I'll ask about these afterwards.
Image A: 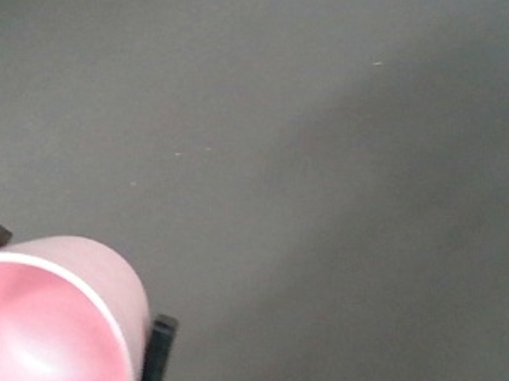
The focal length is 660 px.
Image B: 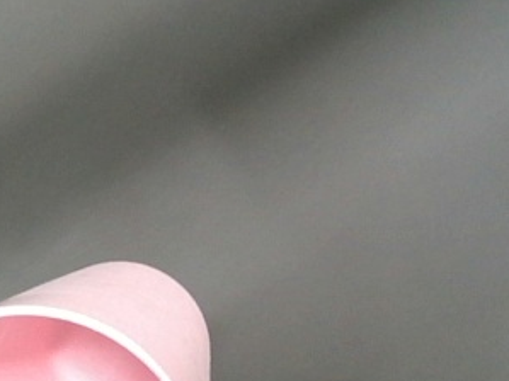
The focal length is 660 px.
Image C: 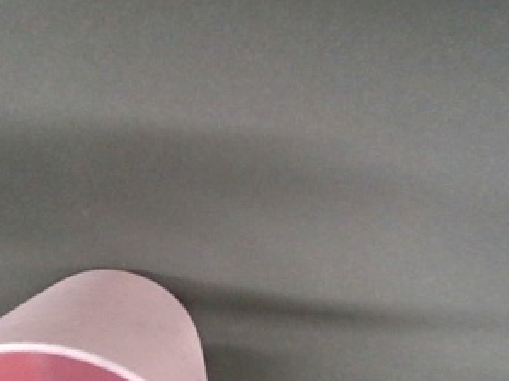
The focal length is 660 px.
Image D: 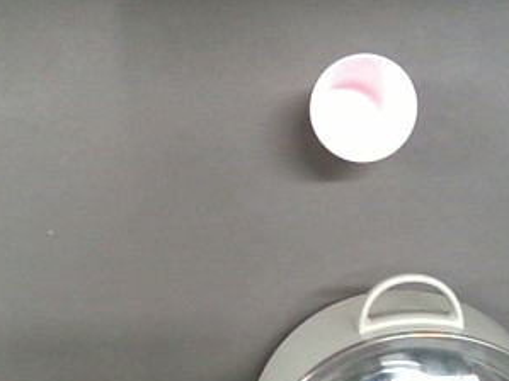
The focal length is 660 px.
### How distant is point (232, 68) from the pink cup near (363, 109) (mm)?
115 millimeters

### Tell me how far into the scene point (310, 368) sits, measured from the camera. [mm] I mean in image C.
209 millimeters

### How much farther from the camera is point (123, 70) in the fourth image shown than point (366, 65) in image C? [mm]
368 millimeters

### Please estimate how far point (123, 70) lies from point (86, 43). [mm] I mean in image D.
39 millimeters

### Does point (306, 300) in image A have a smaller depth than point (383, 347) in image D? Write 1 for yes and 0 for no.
0

